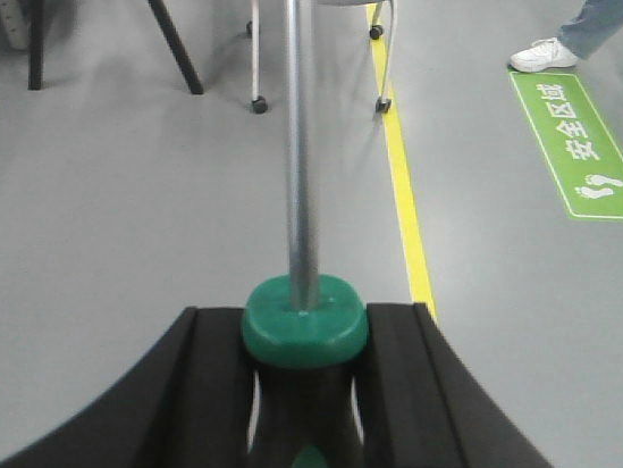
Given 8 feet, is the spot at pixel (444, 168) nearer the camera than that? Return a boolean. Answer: true
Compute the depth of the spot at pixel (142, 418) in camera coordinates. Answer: The depth is 0.3 feet.
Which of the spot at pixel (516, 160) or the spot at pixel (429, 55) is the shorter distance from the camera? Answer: That would be the spot at pixel (516, 160).
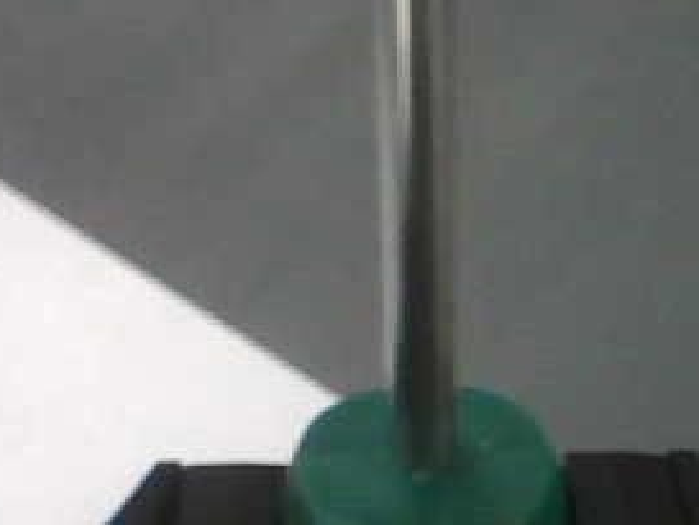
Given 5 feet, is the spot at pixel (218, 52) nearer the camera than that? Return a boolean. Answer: false
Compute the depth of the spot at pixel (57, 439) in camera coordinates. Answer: The depth is 1.8 feet.
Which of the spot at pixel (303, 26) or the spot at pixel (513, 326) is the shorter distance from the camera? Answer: That would be the spot at pixel (513, 326).
